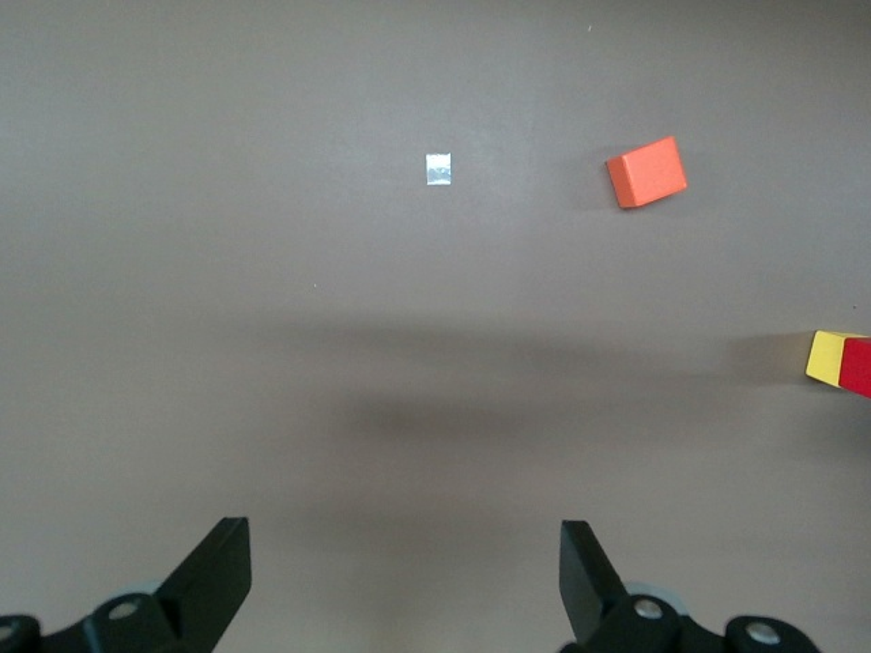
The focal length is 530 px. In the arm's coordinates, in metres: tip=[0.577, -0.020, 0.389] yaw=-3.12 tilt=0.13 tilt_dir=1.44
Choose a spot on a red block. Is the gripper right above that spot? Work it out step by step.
Red block: pixel (648, 176)
Where the gripper would land: (437, 309)
Gap right in the picture ~ 0.197 m
Gap up in the picture ~ 0.128 m
Picture right, in the arm's axes = (cos(yaw), sin(yaw)) = (cos(-3.12), sin(-3.12)) = (-1.000, -0.022)
Picture up, in the arm's axes = (-sin(yaw), cos(yaw)) = (0.022, -1.000)
Move = gap right * picture right + gap up * picture up = 0.197 * (-1.000, -0.022) + 0.128 * (0.022, -1.000) = (-0.194, -0.132) m
Goal = tip + move = (0.577, -0.020) + (-0.194, -0.132) = (0.383, -0.152) m
Distance to move = sqrt((-0.194)**2 + (-0.132)**2) = 0.235 m
Lined up (within 0.02 m)? 0.235 >= 0.02, so no
